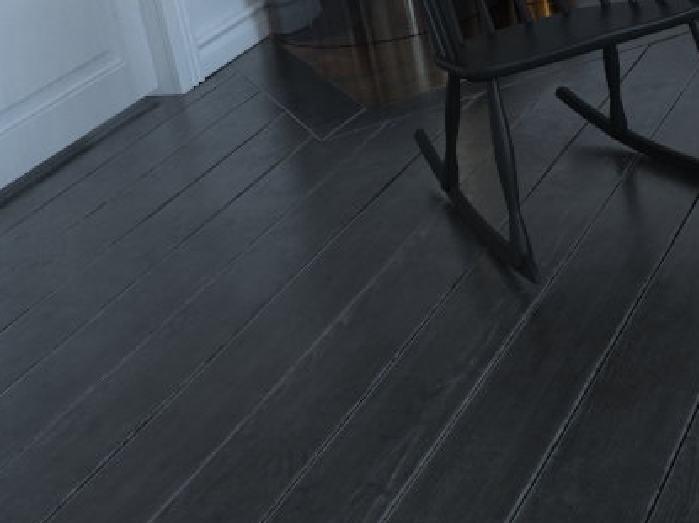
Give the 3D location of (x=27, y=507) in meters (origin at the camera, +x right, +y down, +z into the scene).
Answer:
(-0.49, 0.37, 2.35)

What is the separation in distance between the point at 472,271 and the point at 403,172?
1.91 feet

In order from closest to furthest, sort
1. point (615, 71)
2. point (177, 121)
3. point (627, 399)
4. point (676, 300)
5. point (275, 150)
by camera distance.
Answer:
point (627, 399) < point (676, 300) < point (615, 71) < point (275, 150) < point (177, 121)

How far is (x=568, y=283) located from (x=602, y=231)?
0.21 meters

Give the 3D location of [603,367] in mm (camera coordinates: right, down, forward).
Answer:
(394, 158, 2397)

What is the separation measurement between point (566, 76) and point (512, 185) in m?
1.13

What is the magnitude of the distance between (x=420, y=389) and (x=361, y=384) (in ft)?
0.35

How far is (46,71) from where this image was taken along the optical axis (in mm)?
3805

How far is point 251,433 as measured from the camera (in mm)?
2420

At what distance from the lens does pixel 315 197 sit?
10.8 ft

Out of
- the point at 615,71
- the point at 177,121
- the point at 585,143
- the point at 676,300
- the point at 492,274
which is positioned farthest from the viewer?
the point at 177,121

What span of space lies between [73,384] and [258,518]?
2.04 ft

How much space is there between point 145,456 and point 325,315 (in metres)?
0.48

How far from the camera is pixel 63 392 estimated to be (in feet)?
8.76

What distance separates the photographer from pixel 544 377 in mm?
2403

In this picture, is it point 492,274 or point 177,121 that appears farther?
point 177,121

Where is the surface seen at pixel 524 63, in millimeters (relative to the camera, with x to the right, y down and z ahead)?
(308, -346, 2598)

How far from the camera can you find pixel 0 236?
344 cm

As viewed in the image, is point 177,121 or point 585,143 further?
point 177,121

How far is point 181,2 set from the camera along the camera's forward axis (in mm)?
4194

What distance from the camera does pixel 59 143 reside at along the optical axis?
12.7 feet

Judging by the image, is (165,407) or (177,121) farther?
(177,121)

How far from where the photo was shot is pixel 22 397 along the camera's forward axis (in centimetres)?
268
